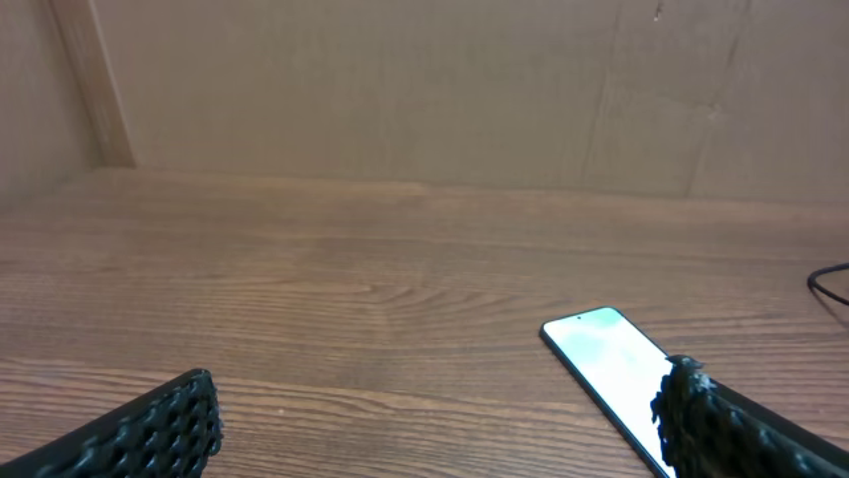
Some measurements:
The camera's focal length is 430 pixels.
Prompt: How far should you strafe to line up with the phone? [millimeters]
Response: right 142

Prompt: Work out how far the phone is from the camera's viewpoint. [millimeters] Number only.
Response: 317

